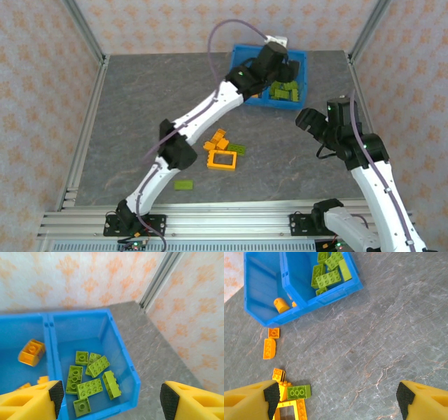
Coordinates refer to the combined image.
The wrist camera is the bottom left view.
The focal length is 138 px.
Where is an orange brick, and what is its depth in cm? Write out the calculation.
Location: (31, 352)
Endpoints: (25, 363), (38, 341)
Apparent span = √((38 - 25)² + (363 - 341)²) = 26 px
Physical span ≈ 6.1 cm
Depth = focal length · physical span / apparent span = 138 · 6.1 / 26 = 32.4 cm
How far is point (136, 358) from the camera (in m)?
0.434
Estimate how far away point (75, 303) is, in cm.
46.5
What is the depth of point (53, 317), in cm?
31.2
